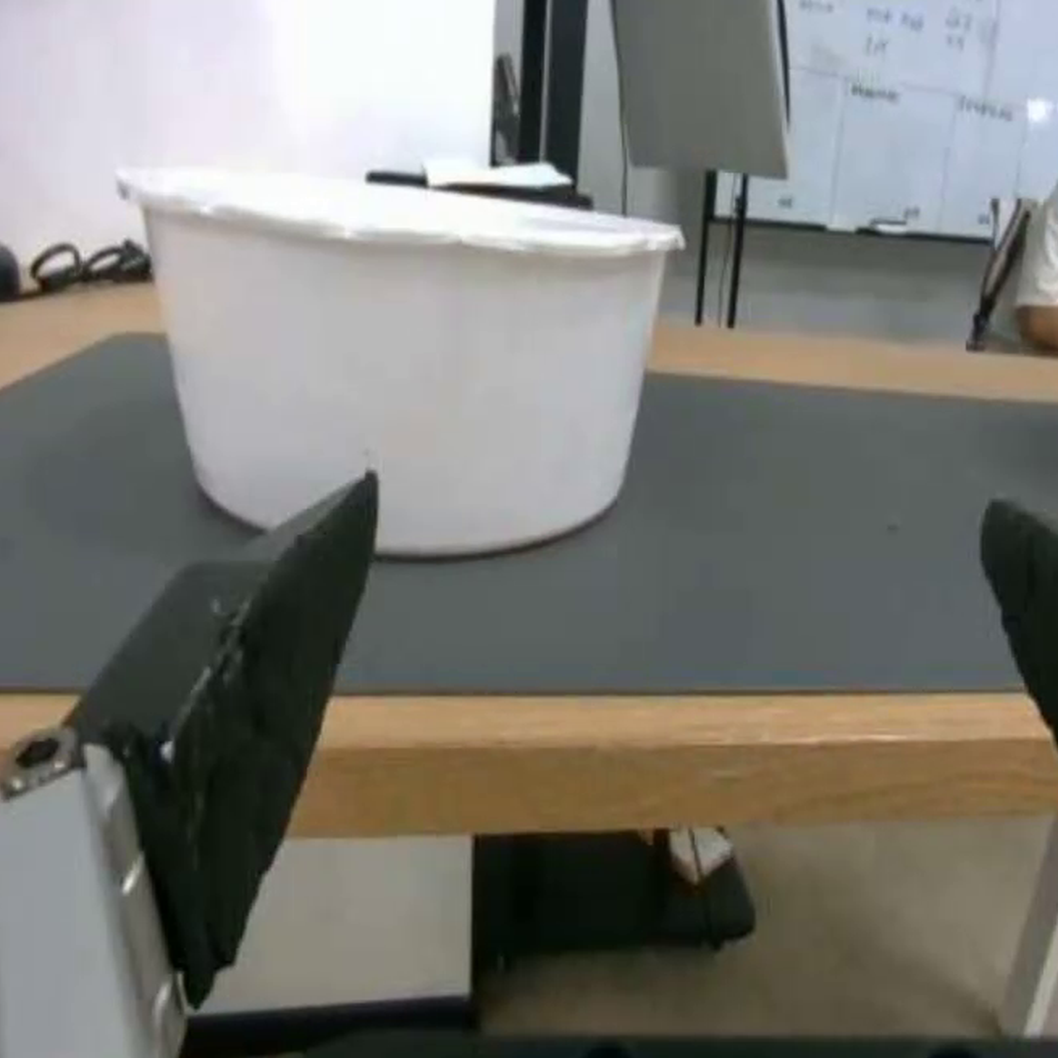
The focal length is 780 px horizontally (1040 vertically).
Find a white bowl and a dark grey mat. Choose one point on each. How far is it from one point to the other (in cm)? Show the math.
White bowl: at (406, 367), depth ~ 26.1 cm
Dark grey mat: at (813, 522), depth ~ 38.1 cm
Offset in the image plane ~ 17.0 cm
Depth offset = 38.1 - 26.1 = 12.0 cm
Total distance = sqrt(offset in the image plane**2 + depth offset**2) = sqrt(17.0**2 + 12.0**2) = 20.8 cm
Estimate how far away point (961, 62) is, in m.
2.765
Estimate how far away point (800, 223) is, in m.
2.832
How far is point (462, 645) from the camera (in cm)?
25.6
